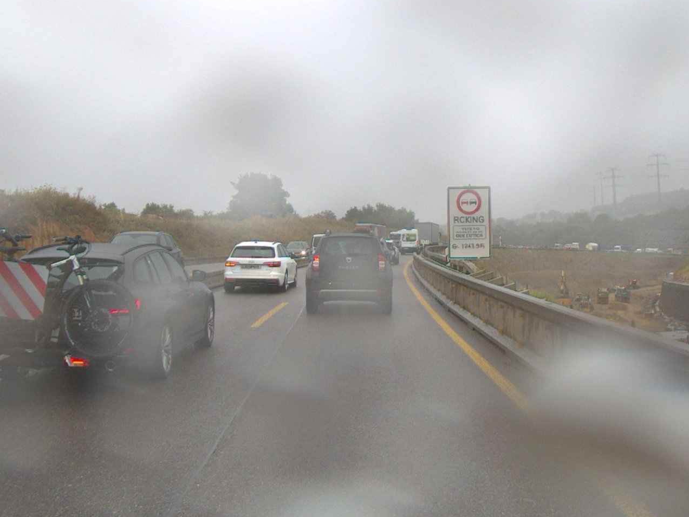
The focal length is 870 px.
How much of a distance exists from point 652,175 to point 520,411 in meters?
7.25

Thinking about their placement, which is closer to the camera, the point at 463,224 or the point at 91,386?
the point at 91,386

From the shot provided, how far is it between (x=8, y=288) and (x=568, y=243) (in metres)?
19.4

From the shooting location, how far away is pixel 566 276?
81.1ft

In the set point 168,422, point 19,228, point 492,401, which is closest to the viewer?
point 168,422

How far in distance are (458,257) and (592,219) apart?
392 cm

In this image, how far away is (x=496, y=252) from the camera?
25.2m

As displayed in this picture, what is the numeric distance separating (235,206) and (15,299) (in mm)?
16684

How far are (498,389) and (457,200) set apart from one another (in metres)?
5.26

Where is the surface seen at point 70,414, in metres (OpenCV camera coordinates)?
(-2.42, 1.31, 7.83)

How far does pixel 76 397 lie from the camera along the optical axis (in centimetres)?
780

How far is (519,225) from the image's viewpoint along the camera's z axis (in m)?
25.0

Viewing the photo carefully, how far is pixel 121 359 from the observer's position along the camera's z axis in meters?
8.32

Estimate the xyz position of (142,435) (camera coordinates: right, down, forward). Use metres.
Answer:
(-1.78, 1.49, 7.81)

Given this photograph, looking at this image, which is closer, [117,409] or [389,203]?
[117,409]

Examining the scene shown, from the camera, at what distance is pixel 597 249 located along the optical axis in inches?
963

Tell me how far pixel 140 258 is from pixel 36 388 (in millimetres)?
1420

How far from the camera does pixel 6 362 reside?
25.4 feet

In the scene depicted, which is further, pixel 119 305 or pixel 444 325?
pixel 444 325

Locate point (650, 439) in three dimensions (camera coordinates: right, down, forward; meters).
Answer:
(2.25, 1.27, 6.43)

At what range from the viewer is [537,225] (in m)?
25.0

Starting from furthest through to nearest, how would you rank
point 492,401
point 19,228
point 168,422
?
point 19,228 > point 492,401 > point 168,422

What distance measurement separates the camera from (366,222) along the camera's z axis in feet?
83.3
